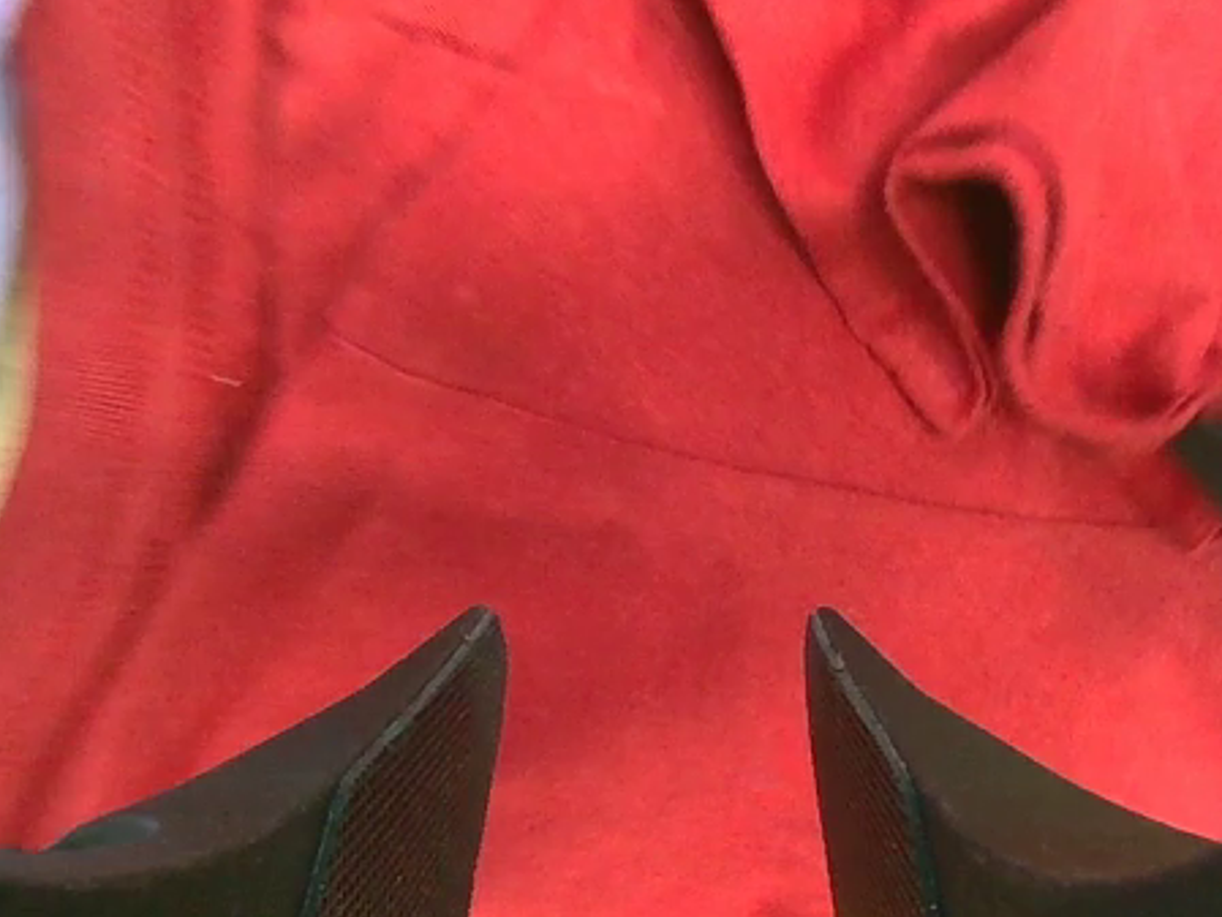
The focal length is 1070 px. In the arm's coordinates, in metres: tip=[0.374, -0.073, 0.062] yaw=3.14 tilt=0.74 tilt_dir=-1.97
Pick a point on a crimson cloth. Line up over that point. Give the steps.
Crimson cloth: at (646, 240)
Spot straight below the gripper: (575, 555)
Offset right in the picture ≈ 0.014 m
Offset up in the picture ≈ 0.055 m
Picture right, in the arm's axes = (cos(yaw), sin(yaw)) = (cos(3.14), sin(3.14)) = (-1.000, 0.002)
Picture up, in the arm's axes = (-sin(yaw), cos(yaw)) = (-0.002, -1.000)
Move = offset right * picture right + offset up * picture up = 0.014 * (-1.000, 0.002) + 0.055 * (-0.002, -1.000) = (-0.014, -0.055) m
New position = tip + move = (0.374, -0.073) + (-0.014, -0.055) = (0.360, -0.128) m
Distance to move = sqrt((-0.014)^2 + (-0.055)^2) = 0.057 m
Already lined up (within 0.02 m)? 0.057 >= 0.02, so no
